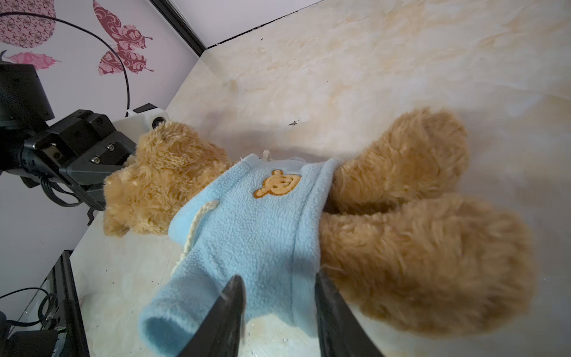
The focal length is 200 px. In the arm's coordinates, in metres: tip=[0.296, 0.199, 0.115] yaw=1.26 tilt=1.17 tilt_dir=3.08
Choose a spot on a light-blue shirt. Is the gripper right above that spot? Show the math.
Light-blue shirt: pixel (256, 239)
Going straight down, the gripper lands at: (293, 288)
Gap right in the picture: about -0.017 m
Gap up in the picture: about 0.024 m
Picture right, in the arm's axes = (cos(yaw), sin(yaw)) = (cos(1.26), sin(1.26)) = (0.306, 0.952)
Picture up, in the arm's axes = (-sin(yaw), cos(yaw)) = (-0.952, 0.306)
Move = gap right * picture right + gap up * picture up = -0.017 * (0.306, 0.952) + 0.024 * (-0.952, 0.306) = (-0.028, -0.009) m
Goal = tip + move = (0.296, 0.199) + (-0.028, -0.009) = (0.268, 0.190) m
Length of the move = sqrt((-0.028)^2 + (-0.009)^2) = 0.029 m
Lined up (within 0.02 m)? 0.029 >= 0.02, so no
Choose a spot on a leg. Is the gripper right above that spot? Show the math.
Leg: pixel (371, 175)
Going straight down, the gripper lands at: (293, 288)
Gap right in the picture: about 0.054 m
Gap up in the picture: about 0.060 m
Picture right, in the arm's axes = (cos(yaw), sin(yaw)) = (cos(1.26), sin(1.26)) = (0.306, 0.952)
Picture up, in the arm's axes = (-sin(yaw), cos(yaw)) = (-0.952, 0.306)
Move = gap right * picture right + gap up * picture up = 0.054 * (0.306, 0.952) + 0.060 * (-0.952, 0.306) = (-0.041, 0.070) m
Goal = tip + move = (0.296, 0.199) + (-0.041, 0.070) = (0.255, 0.269) m
Length of the move = sqrt((-0.041)^2 + 0.070^2) = 0.081 m
Lined up (within 0.02 m)? 0.081 >= 0.02, so no
